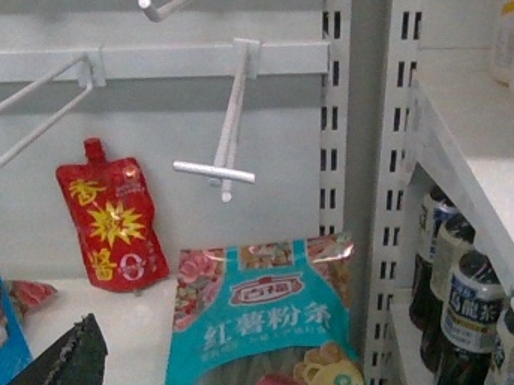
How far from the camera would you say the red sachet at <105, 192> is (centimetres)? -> 64.9 centimetres
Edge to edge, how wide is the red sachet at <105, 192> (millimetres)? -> 91 millimetres
